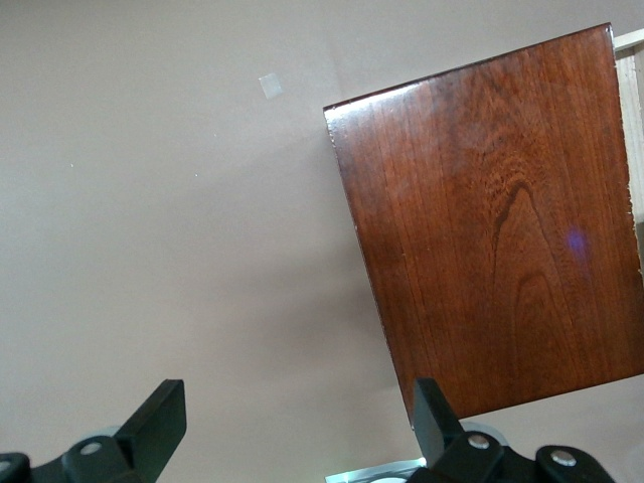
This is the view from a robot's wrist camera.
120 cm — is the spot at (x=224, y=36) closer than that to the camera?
yes
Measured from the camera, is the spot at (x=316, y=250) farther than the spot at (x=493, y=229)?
yes
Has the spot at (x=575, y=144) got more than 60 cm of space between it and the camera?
no
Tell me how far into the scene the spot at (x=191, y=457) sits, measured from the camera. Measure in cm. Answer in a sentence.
The spot at (x=191, y=457) appears at a camera distance of 66 cm.
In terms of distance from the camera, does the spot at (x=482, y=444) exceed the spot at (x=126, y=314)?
no
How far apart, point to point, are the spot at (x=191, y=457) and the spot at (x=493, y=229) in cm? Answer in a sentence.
Between the spot at (x=191, y=457) and the spot at (x=493, y=229), the distance is 62 cm.
